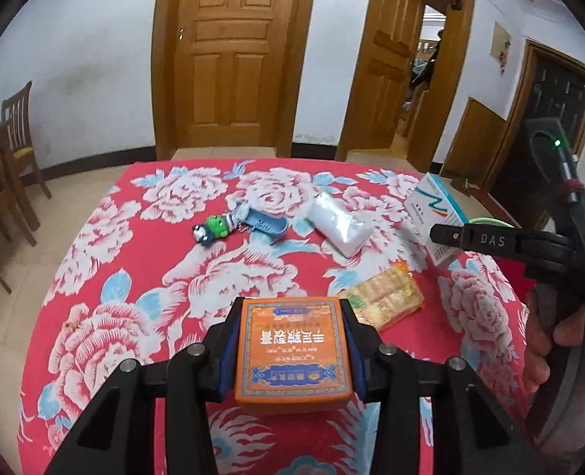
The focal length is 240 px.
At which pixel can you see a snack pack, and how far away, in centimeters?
[386,301], 16.7 centimeters

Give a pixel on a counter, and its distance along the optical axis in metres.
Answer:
(114, 257), 0.186 metres

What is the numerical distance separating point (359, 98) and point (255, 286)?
168.3 centimetres

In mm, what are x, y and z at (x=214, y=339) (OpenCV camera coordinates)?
(-30, 39, 83)

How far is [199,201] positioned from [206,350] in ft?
0.743

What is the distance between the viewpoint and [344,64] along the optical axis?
4.078ft

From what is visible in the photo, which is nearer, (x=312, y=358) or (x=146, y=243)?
(x=312, y=358)

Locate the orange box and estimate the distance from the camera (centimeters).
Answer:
[292,351], 8.4 centimeters

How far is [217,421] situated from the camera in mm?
107

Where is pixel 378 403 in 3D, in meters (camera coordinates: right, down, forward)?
(0.058, 0.111, 0.125)

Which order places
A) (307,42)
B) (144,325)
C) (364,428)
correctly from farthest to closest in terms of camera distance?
(307,42) > (144,325) > (364,428)

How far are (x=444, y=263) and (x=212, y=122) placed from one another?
5.897ft

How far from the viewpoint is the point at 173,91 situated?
51.64 inches

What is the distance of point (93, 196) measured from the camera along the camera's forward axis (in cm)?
110.9

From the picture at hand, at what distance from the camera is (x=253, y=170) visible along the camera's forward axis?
0.341m

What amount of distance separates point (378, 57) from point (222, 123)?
1.360 metres

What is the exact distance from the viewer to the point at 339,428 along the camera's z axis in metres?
0.112

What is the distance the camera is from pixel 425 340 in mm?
164

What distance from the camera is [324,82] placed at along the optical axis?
1329 mm

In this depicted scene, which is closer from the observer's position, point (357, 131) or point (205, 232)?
point (205, 232)

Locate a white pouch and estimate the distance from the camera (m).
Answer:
(342, 228), 0.224 m
